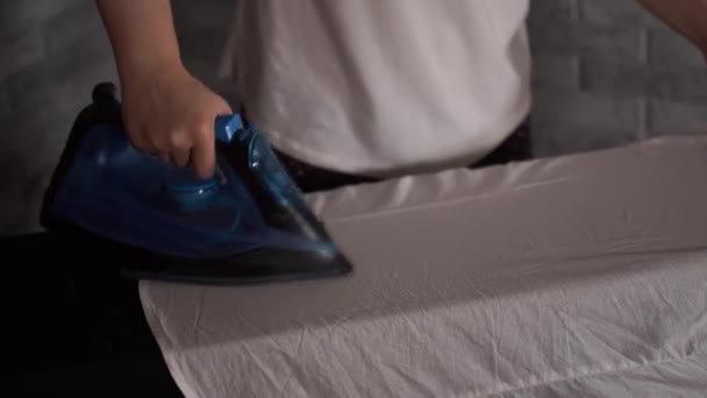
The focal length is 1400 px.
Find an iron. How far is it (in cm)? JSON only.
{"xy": [186, 206], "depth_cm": 122.1}
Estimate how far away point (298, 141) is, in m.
1.393
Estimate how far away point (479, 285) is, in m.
1.148
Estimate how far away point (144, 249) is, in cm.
121.6
